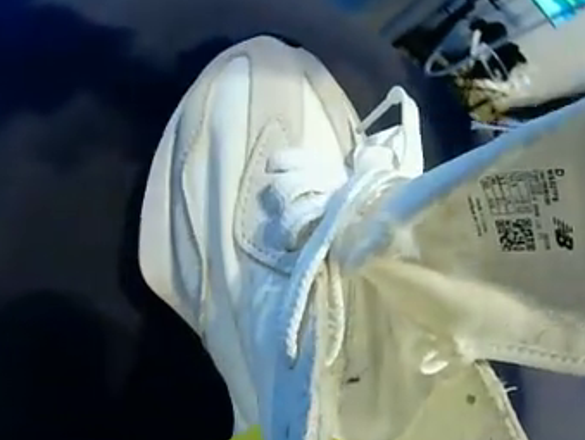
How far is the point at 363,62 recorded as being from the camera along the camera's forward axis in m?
0.38

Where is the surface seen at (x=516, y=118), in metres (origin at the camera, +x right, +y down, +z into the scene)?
(1.741, -0.872, 2.412)

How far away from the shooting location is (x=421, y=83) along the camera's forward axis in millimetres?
441

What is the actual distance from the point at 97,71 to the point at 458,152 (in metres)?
0.39

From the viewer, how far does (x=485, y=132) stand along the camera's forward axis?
50.1cm

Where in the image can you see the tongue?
(547, 249)

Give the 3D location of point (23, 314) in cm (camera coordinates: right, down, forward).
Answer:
(-13.8, 4.2, 14.5)

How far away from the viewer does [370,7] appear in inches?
26.07

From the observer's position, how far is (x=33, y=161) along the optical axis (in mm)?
176

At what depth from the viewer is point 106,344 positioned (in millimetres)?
162

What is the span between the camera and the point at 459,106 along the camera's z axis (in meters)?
0.48

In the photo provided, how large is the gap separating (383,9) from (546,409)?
2.568 ft

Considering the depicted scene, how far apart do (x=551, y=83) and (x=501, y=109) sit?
1.663 ft

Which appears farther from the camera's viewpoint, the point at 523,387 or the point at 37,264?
the point at 523,387

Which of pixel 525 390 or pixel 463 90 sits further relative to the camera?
pixel 463 90

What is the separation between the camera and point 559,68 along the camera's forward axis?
1.93m

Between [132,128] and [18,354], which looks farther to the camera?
[132,128]
